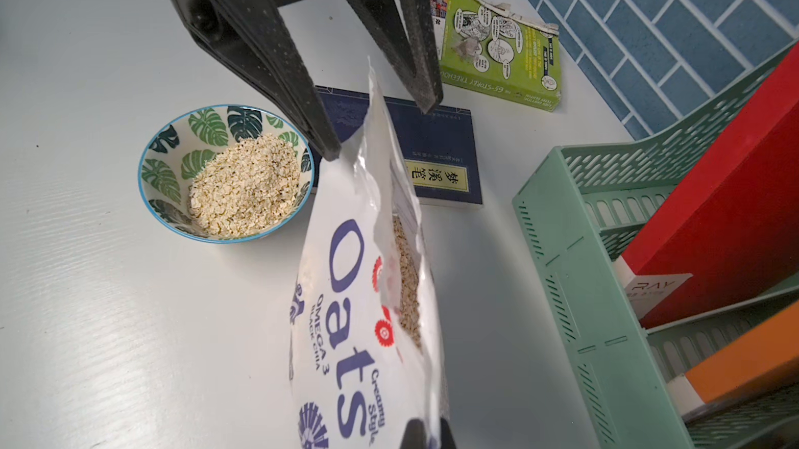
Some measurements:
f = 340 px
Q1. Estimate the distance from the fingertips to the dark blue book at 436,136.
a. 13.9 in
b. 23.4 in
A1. a. 13.9 in

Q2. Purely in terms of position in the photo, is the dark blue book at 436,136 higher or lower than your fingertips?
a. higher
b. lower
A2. a. higher

